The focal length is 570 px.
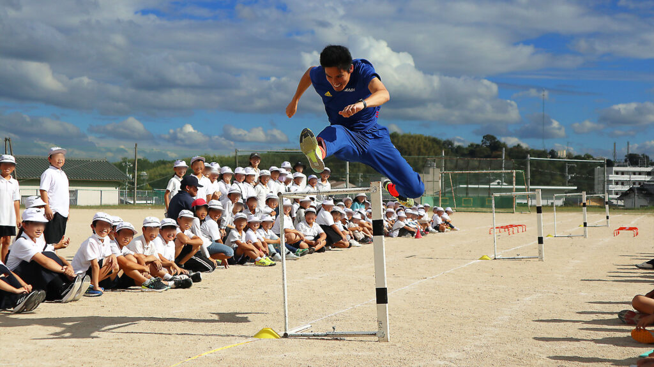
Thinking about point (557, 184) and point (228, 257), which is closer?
point (228, 257)

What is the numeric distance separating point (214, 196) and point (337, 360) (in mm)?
7211

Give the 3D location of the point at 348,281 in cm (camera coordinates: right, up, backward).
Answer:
(34, -155, -898)

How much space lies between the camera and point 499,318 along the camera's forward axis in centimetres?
608

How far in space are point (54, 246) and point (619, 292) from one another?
822 cm

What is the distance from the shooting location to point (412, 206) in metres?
20.2

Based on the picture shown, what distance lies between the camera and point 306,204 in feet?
44.5

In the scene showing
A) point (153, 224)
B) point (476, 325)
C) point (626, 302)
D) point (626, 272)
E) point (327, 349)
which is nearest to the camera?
point (327, 349)

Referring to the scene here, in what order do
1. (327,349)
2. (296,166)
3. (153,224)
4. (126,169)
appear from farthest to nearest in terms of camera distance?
(126,169), (296,166), (153,224), (327,349)

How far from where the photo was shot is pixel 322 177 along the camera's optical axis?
15.9 m

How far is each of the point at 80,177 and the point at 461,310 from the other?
55.0 meters

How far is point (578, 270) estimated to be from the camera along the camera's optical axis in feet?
33.1

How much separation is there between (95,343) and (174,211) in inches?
189

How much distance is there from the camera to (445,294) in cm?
766

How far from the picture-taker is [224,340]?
16.9ft

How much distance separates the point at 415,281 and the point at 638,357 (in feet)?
14.7

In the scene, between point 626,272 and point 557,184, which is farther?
point 557,184

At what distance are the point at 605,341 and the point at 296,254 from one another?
25.9 feet

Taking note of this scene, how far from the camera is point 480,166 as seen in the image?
37094mm

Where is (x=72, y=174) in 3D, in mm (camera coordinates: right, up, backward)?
(-25021, 879, -55656)

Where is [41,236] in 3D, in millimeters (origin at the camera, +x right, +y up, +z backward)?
(-3473, -646, -6895)

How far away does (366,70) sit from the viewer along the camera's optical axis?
6.10 metres

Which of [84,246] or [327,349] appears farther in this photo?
[84,246]
